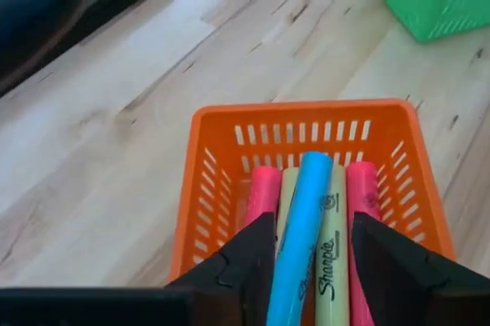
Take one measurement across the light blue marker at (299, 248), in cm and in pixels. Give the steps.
Physical span ≈ 1.6 cm
Edge pixels: (280, 244), (313, 251)
Span in pixels = √((313 - 280)² + (251 - 244)²) = 34 px
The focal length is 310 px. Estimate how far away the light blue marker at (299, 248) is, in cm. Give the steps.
Distance from the camera = focal length · physical span / span in pixels = 310 · 1.6 / 34 = 14.6 cm
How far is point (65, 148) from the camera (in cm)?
22.3
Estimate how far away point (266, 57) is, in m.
0.256
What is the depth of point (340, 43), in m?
0.260
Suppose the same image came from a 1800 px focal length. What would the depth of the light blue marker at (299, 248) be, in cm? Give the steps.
Distance from the camera = focal length · physical span / span in pixels = 1800 · 1.6 / 34 = 84.7 cm
